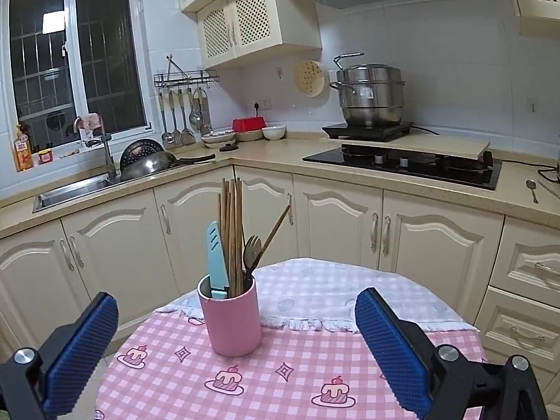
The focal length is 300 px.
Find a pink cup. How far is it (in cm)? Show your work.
Location: (233, 325)
Endpoints: (204, 318), (258, 311)
Size in the image = √((258 - 204)² + (318 - 311)²) = 54 px
Actual size ≈ 7.5 cm
Depth = focal length · actual size / size in the image = 300 · 7.5 / 54 = 41.7 cm
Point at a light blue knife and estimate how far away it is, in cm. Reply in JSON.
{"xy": [217, 271], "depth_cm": 42.8}
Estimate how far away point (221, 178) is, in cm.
146.8
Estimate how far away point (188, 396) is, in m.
0.337
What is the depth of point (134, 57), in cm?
167.8
